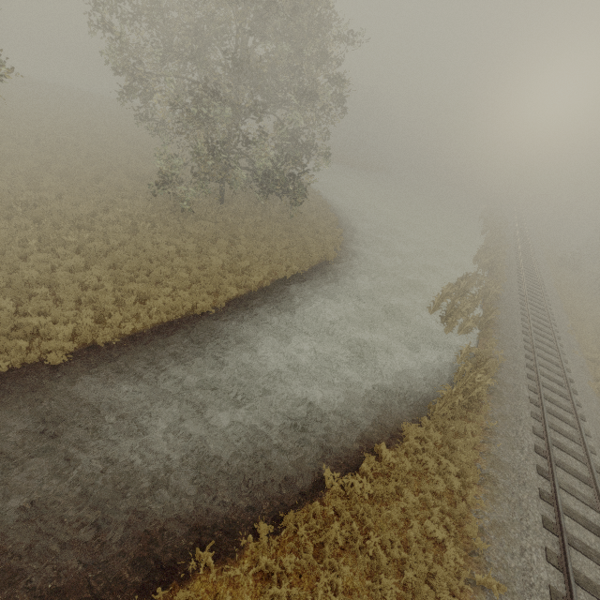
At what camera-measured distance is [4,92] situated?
30.2 m

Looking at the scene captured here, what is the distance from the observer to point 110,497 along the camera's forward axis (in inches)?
291

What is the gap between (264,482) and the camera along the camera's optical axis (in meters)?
8.61

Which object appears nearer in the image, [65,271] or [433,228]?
[65,271]

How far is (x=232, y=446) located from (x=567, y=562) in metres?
9.83

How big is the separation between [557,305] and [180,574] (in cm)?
3121

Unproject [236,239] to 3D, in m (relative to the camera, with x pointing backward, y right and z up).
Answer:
(-19.44, -4.10, 3.92)

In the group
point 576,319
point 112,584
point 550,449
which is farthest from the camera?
point 576,319

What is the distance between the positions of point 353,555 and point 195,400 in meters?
6.31

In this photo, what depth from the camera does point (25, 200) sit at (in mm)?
15766

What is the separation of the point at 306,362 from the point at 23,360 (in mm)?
9603

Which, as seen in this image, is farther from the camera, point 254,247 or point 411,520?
point 254,247

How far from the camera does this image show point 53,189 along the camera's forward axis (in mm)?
17594

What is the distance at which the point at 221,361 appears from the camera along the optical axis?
11.7 metres

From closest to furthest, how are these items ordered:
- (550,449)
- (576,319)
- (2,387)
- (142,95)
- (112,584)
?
(112,584) → (2,387) → (550,449) → (142,95) → (576,319)

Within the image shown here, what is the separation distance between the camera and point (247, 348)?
1259 cm

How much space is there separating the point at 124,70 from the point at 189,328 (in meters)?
15.7

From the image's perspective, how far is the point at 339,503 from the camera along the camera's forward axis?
8484 millimetres

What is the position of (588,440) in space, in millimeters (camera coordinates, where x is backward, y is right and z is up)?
(-12719, 12222, -5942)

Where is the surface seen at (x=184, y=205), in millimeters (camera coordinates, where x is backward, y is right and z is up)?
(-17828, -6881, 5599)

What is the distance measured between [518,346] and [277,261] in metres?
15.1

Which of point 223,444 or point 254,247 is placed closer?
point 223,444

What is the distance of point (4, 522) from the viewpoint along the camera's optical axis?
653cm
